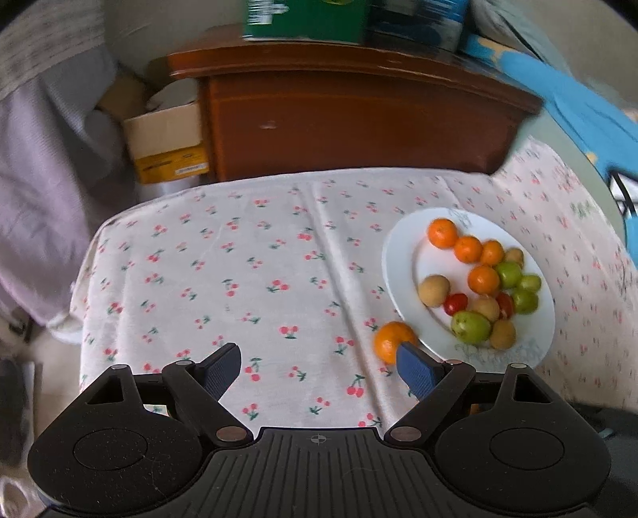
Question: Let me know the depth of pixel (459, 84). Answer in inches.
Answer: 10 inches

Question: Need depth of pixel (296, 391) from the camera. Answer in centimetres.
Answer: 20 centimetres

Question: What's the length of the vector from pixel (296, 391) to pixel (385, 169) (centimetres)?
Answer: 30 centimetres

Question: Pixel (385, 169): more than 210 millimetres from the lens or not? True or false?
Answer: true

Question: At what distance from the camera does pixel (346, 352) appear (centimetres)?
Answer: 22 centimetres

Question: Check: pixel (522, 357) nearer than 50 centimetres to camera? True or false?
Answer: true

